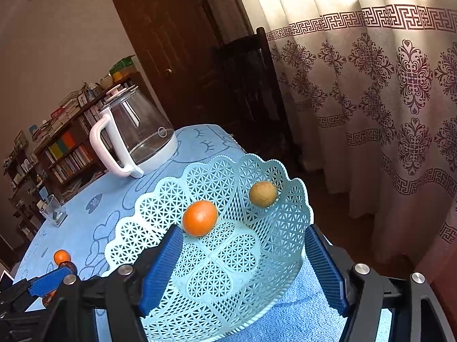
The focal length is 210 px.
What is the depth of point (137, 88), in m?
0.390
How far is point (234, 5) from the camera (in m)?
1.148
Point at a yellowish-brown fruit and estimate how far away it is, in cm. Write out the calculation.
Location: (263, 194)
Endpoints: (249, 194), (277, 194)
Apparent size = 277 − 249 = 28 px
Real size ≈ 2.8 cm
Depth = focal length × real size ÷ apparent size = 210 × 2.8 ÷ 28 = 21.0 cm
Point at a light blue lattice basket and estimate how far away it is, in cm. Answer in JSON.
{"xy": [230, 275], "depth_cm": 18.2}
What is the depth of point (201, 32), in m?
1.583
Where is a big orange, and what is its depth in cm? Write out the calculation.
Location: (199, 217)
Endpoints: (187, 233), (212, 202)
Apparent size = √((212 − 187)² + (233 − 202)²) = 40 px
Real size ≈ 4.5 cm
Depth = focal length × real size ÷ apparent size = 210 × 4.5 ÷ 40 = 23.6 cm
